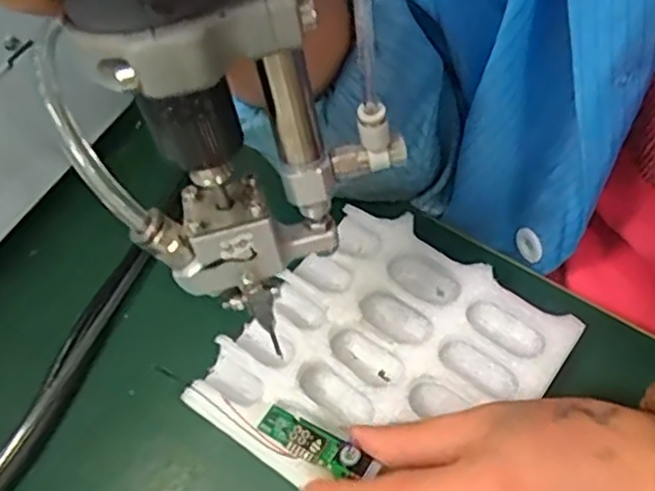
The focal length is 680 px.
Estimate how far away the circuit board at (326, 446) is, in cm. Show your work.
Opposite edges: (261, 419), (373, 475)
Actual span ≈ 5.0 cm
Apparent span = sqrt((373 - 261)^2 + (475 - 419)^2) = 125 px
Depth = focal length * actual span / apparent span = 680 * 5.0 / 125 = 27.2 cm
